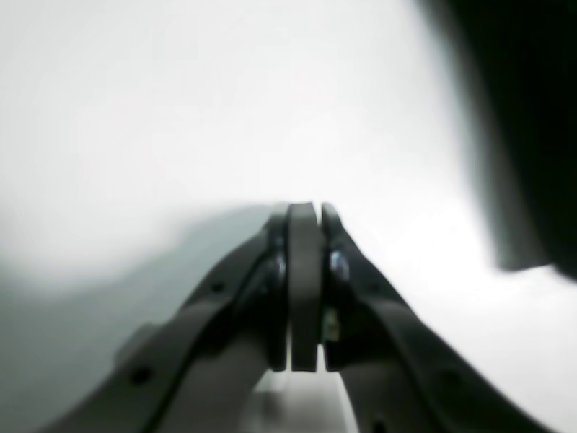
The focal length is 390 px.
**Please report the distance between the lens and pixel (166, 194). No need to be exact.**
12 centimetres

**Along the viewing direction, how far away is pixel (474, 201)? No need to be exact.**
13 centimetres

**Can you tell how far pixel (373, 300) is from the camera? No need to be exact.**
8 centimetres

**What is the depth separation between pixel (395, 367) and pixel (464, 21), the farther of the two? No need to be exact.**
6 centimetres

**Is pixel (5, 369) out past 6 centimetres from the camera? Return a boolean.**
True

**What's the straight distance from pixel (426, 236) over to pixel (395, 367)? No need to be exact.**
7 centimetres

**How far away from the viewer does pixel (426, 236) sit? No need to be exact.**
13 centimetres

